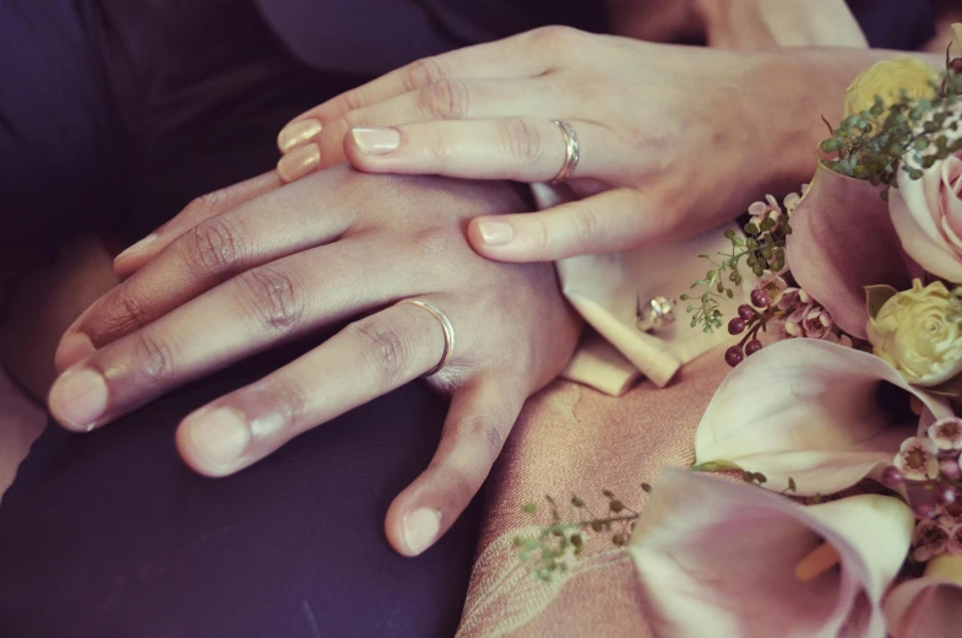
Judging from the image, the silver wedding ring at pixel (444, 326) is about 23 millimeters long.
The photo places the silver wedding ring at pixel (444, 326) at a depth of 360 millimeters.
